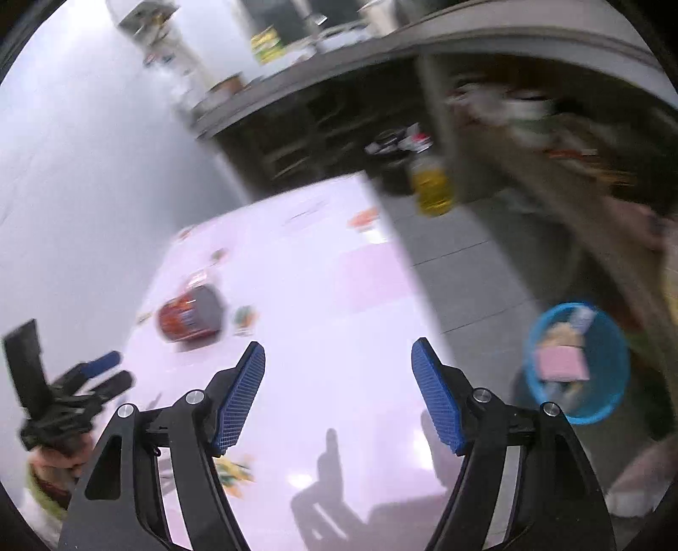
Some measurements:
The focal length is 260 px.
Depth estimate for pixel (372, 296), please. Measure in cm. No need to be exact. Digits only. 27
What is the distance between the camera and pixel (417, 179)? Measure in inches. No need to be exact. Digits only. 39
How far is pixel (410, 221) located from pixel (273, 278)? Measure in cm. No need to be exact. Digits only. 86
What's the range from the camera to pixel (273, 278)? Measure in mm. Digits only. 357
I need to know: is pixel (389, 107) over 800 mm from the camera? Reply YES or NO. YES
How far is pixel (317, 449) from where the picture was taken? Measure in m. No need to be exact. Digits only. 0.18
